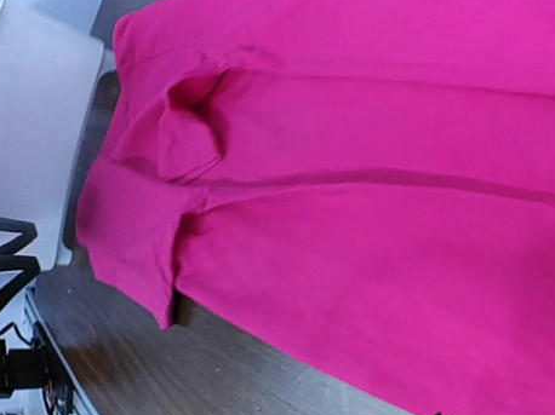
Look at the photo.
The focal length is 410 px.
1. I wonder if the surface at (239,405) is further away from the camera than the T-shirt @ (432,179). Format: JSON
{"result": true}
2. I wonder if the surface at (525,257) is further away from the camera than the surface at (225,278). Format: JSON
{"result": false}
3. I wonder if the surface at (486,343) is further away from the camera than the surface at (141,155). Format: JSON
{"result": false}
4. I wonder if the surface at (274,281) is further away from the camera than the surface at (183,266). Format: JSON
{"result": false}
